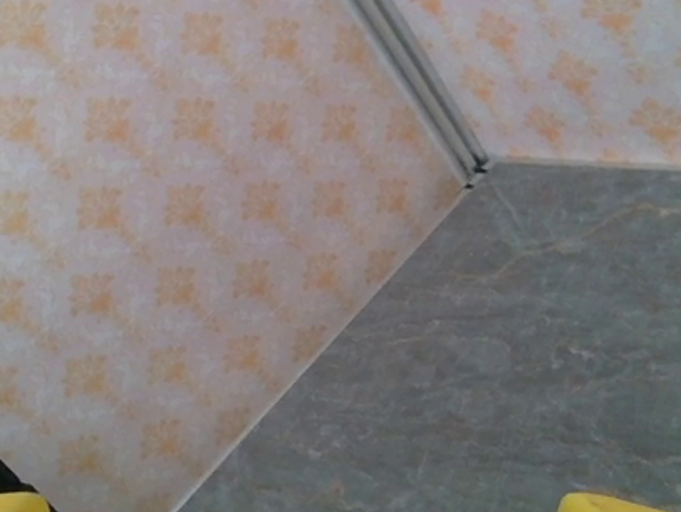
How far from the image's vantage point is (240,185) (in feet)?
2.545

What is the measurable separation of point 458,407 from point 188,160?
0.401m

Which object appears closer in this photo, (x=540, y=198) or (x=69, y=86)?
(x=69, y=86)

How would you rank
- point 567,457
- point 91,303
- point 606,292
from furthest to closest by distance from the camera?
1. point 91,303
2. point 606,292
3. point 567,457

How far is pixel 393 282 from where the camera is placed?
785 mm

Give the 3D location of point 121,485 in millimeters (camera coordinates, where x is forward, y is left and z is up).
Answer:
(757, 261, -274)

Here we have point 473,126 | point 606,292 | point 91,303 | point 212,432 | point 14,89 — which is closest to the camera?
point 606,292

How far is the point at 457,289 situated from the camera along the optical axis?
27.76 inches

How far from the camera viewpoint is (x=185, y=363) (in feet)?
2.543

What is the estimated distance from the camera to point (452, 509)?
1.652ft

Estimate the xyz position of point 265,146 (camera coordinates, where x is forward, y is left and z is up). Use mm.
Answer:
(784, 90, 130)

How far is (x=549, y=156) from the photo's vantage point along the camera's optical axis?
0.809m

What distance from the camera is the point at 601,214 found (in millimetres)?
658

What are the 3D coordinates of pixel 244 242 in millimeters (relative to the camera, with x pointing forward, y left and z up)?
(789, 117, 16)

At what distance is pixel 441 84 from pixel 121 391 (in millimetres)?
549

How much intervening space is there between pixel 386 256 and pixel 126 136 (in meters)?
0.373

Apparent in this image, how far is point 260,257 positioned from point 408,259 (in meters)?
0.180

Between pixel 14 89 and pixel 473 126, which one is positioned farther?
pixel 473 126

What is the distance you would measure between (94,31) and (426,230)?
486 millimetres

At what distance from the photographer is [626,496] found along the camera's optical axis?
0.435m

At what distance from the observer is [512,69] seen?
74.7 cm

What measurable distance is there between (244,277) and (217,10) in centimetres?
30.7

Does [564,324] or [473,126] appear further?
[473,126]
